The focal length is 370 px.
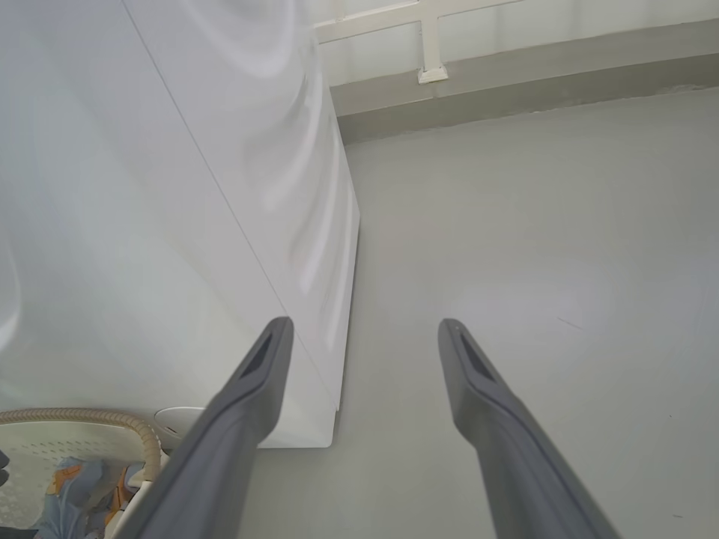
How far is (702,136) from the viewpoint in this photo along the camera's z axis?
602mm

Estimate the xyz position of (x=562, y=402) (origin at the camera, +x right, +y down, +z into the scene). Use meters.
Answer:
(0.196, 0.129, 0.356)

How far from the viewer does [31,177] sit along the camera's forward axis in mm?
143

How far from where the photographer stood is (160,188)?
0.154 metres

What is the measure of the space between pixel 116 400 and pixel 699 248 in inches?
25.54

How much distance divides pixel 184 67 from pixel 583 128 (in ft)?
2.463

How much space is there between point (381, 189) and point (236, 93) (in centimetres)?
48.1

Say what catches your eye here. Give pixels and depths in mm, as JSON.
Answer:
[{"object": "basket", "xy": [64, 415], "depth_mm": 304}]

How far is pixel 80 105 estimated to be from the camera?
0.122 m

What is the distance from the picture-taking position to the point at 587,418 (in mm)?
341

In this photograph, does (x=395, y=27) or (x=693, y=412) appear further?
(x=395, y=27)

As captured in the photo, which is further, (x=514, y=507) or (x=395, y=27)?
(x=395, y=27)

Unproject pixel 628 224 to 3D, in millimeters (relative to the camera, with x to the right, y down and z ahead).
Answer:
(366, -61, 500)

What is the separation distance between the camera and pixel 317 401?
0.321 m

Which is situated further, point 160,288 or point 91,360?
point 91,360

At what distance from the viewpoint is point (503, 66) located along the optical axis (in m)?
0.812

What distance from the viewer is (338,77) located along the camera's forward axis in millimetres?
886

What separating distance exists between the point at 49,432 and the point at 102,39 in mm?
358
